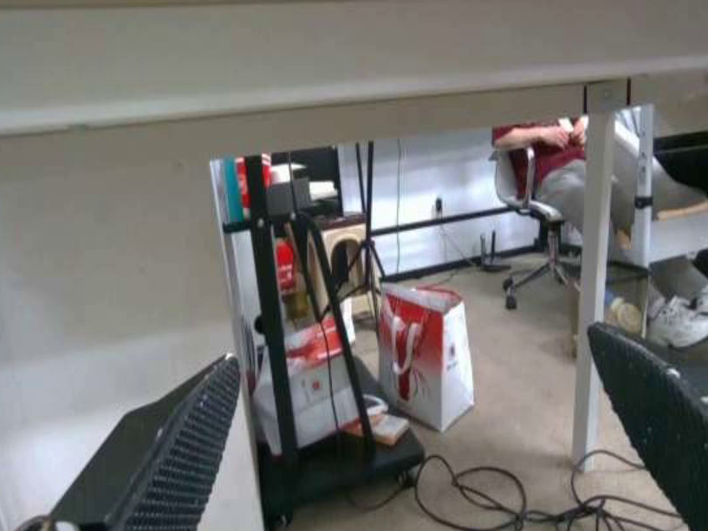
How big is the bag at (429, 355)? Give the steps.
True size ~ 30.6 cm
Opposite edges: (379, 358), (469, 354)
Size in the image = sqrt((469 - 379)**2 + (358 - 354)**2) = 90 px
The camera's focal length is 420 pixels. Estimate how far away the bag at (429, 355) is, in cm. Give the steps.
Depth = focal length * true size / size in the image = 420 * 30.6 / 90 = 142.8 cm
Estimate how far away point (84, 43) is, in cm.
23.3
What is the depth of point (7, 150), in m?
0.562
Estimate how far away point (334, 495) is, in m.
1.100
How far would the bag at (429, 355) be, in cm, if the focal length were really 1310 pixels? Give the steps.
Depth = focal length * true size / size in the image = 1310 * 30.6 / 90 = 445.4 cm
